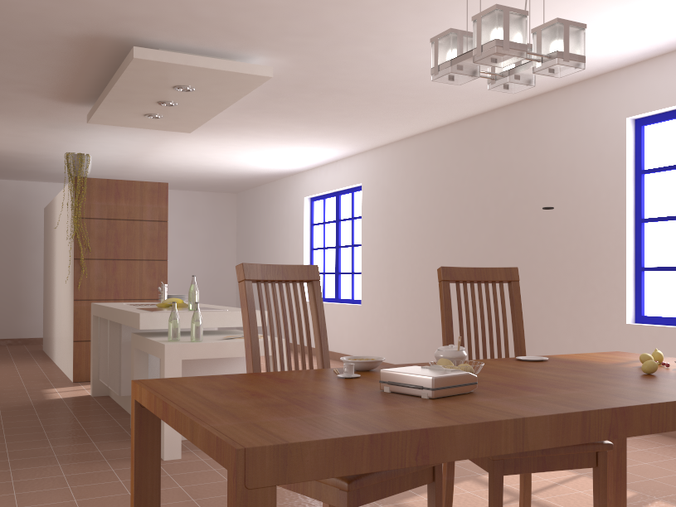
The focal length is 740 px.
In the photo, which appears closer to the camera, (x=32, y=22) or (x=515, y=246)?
(x=32, y=22)

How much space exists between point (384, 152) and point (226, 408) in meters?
6.81

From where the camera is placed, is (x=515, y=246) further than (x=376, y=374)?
Yes

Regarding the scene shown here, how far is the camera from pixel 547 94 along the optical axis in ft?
19.0

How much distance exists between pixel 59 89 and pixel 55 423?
2.60 metres

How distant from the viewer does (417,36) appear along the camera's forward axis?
4502 mm

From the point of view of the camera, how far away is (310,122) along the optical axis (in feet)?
23.0

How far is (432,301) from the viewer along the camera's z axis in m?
7.22

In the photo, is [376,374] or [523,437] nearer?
[523,437]

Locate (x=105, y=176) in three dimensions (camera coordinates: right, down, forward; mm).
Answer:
(-3381, -1116, 10918)

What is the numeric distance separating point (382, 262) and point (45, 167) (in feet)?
16.3

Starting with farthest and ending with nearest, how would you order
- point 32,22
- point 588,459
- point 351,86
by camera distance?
point 351,86 > point 32,22 > point 588,459

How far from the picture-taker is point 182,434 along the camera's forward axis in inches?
58.3

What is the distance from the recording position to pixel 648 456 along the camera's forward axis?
411 centimetres

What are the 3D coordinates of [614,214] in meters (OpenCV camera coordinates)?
(1.95, -0.27, 5.13)

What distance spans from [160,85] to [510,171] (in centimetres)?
290

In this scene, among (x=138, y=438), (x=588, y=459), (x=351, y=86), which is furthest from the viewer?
(x=351, y=86)

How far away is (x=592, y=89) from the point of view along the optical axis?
535 centimetres

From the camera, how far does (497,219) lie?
633 cm

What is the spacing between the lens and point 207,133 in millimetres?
7621

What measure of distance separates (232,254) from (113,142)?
4.85m

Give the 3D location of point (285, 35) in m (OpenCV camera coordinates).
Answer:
(-0.32, -1.33, 4.53)

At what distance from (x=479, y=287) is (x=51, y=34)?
325cm
